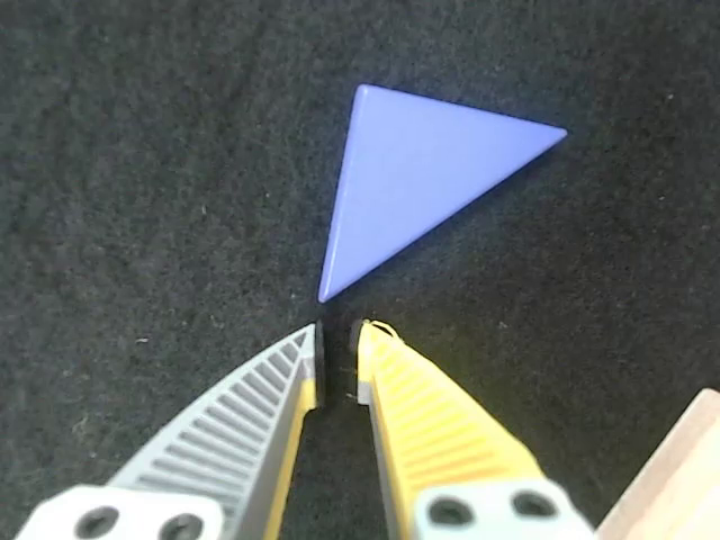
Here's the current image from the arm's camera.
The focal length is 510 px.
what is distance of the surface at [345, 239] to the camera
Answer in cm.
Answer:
11.7 cm
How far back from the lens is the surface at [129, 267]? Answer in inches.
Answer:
4.7 in
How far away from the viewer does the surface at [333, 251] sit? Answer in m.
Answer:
0.118 m
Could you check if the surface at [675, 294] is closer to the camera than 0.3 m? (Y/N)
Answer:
Y
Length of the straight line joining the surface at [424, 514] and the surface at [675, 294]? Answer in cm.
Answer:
9.6 cm
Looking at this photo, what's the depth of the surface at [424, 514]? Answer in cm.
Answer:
7.3 cm
